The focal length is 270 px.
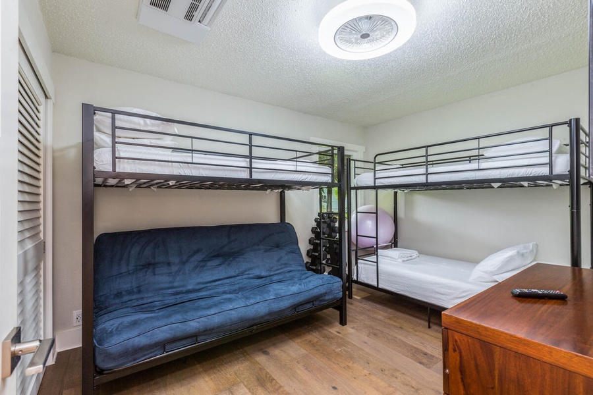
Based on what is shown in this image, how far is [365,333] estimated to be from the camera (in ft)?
7.86

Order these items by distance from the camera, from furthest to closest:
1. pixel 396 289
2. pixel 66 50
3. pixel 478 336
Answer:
pixel 396 289
pixel 66 50
pixel 478 336

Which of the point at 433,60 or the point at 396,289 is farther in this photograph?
the point at 396,289

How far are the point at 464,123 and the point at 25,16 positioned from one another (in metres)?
3.82

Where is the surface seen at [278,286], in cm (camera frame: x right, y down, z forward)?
(-16, 77, 236)

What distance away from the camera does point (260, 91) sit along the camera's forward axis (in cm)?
293

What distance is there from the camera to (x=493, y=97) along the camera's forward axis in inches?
117

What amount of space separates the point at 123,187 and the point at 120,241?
0.49 m

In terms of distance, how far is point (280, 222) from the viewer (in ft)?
10.9

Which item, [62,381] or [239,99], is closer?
[62,381]

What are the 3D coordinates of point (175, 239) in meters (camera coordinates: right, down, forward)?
(-1.07, 0.38, 2.41)

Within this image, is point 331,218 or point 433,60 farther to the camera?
point 331,218

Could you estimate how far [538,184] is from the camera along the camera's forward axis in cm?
236

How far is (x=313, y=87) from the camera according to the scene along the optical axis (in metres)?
2.84

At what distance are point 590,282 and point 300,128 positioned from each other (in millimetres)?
2982

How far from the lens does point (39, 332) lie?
72.9 inches

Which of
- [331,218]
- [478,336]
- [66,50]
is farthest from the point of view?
[331,218]

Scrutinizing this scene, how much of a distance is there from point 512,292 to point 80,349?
296 cm

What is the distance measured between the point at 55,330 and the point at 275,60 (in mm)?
2795

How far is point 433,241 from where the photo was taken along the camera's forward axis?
137 inches

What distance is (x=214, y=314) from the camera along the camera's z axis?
72.6 inches

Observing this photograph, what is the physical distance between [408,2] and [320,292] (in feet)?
7.06

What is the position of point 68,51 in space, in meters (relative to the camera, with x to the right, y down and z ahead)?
(-1.79, -1.15, 2.13)
